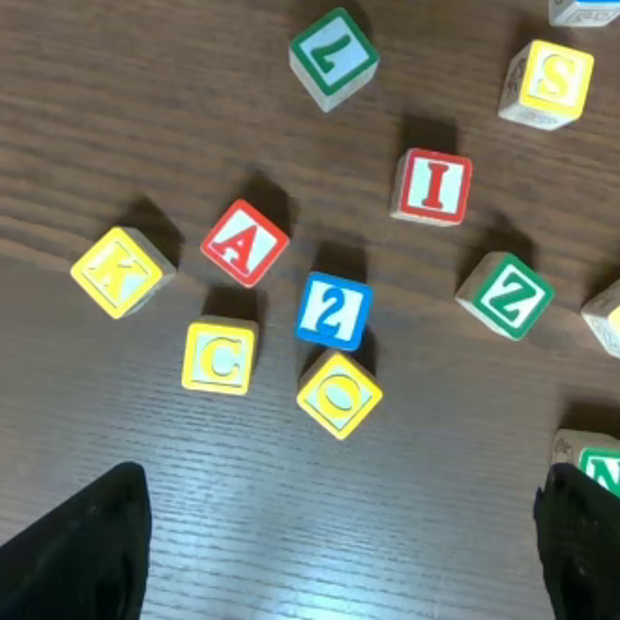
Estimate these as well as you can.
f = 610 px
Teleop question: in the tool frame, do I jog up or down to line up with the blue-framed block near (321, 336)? down
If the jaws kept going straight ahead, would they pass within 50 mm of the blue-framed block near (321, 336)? no
